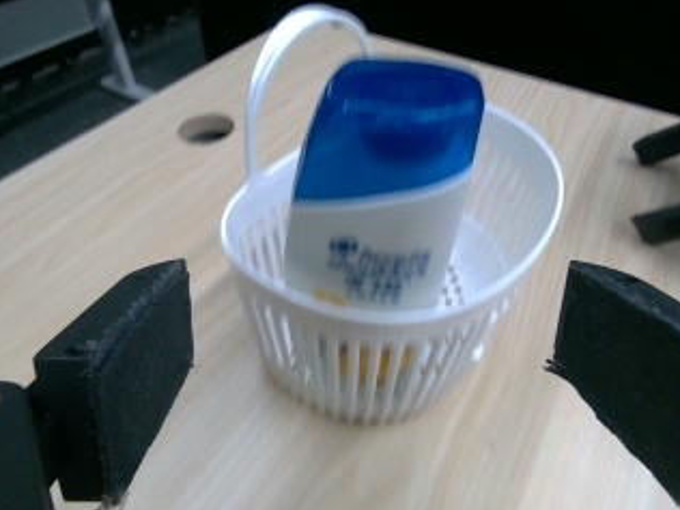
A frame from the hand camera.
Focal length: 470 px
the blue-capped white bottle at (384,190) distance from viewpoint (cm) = 15
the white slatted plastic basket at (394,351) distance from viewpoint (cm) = 17
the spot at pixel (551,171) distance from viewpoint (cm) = 21
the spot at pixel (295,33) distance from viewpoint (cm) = 18
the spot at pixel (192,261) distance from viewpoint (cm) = 30
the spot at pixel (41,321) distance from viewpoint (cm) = 27
